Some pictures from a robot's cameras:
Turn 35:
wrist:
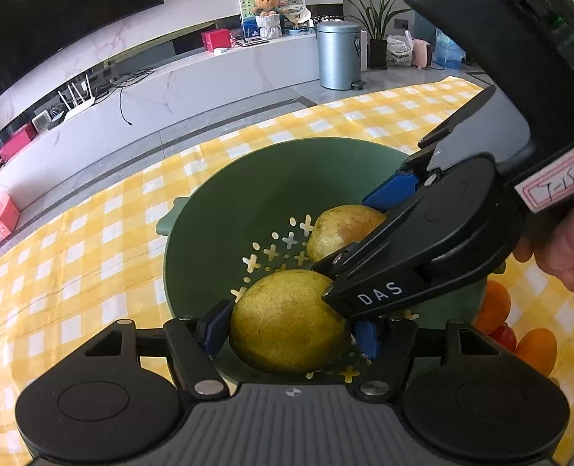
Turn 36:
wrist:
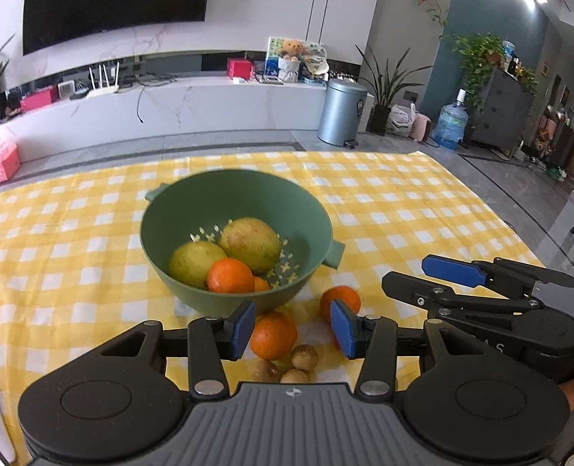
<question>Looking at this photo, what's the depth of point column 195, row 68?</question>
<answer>About 155.4 centimetres.</answer>
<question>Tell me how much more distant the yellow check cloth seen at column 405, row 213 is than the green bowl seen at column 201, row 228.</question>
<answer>About 11.9 centimetres.</answer>
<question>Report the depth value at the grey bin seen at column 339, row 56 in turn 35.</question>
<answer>About 129.3 centimetres.</answer>
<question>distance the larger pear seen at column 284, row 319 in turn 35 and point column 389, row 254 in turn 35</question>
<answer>About 5.6 centimetres.</answer>
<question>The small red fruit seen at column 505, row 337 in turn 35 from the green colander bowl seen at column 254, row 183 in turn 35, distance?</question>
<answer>About 23.2 centimetres.</answer>
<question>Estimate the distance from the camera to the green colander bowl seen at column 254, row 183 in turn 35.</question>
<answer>About 22.5 centimetres.</answer>
